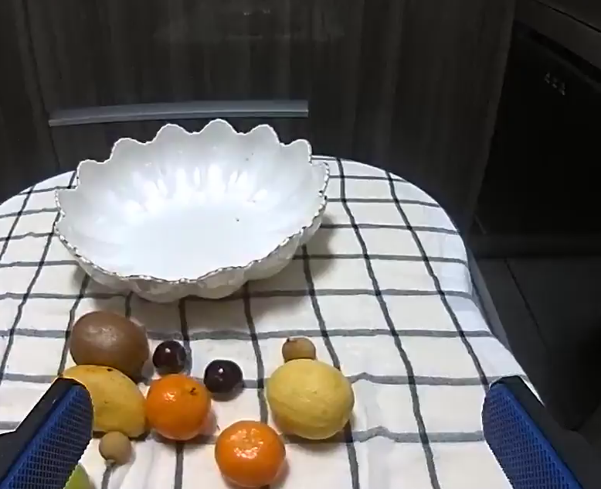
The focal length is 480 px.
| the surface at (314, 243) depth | 0.505m. |
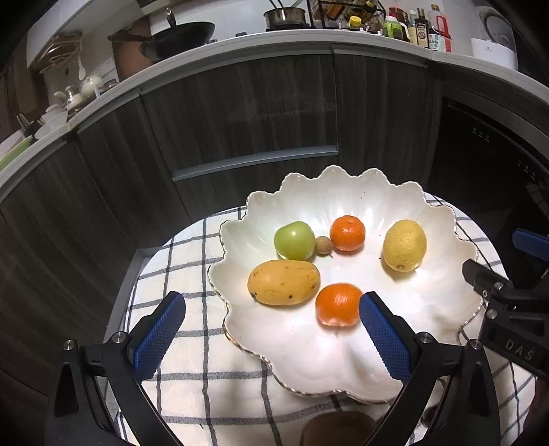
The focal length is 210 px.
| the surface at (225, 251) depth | 0.219m. |
